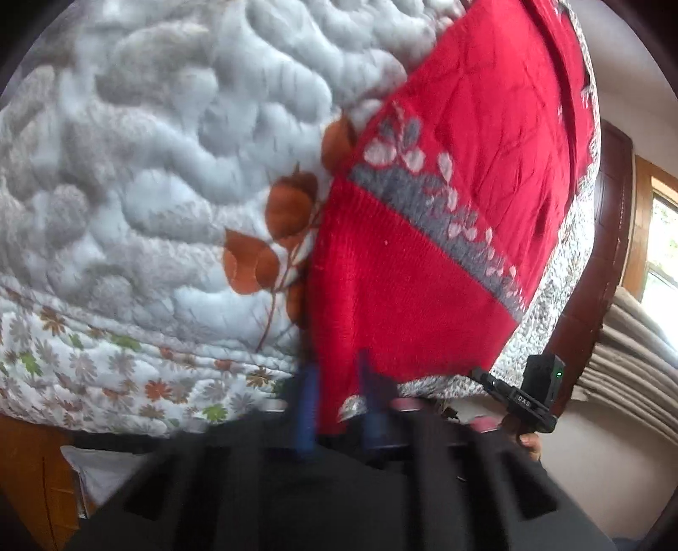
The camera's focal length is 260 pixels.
depth of the point at (243, 256) - 81 mm.
distance from camera to the point at (362, 132) - 79 mm.
real distance the quilt at (161, 161) to the point at (428, 101) - 97 mm.
depth at the red sweater at (424, 263) - 129 mm.
closer to viewer the quilt at (161, 161) vs the point at (395, 101) - The quilt at (161, 161).
which nearer the point at (548, 399) or the point at (428, 101) - The point at (428, 101).
lens-to-point at (256, 425) distance - 70 mm.
spatial distance the point at (548, 399) to the red sweater at (424, 263) - 308 mm.
